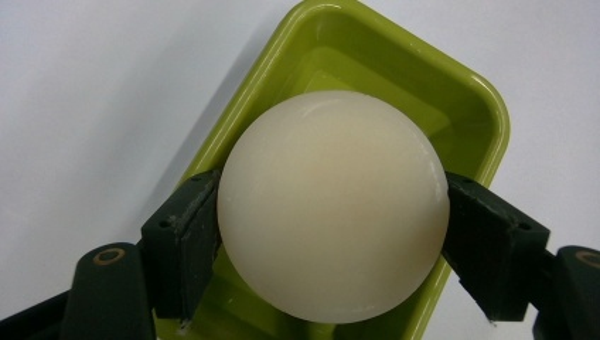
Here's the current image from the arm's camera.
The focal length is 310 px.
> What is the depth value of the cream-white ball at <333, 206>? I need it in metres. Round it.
0.08m
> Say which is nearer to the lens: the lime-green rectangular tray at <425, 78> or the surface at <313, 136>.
The surface at <313, 136>
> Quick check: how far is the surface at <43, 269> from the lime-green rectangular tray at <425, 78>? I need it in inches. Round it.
7in
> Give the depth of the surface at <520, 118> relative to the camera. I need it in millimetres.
154mm
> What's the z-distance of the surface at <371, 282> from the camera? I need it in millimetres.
77mm
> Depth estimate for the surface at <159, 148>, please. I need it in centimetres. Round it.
13cm
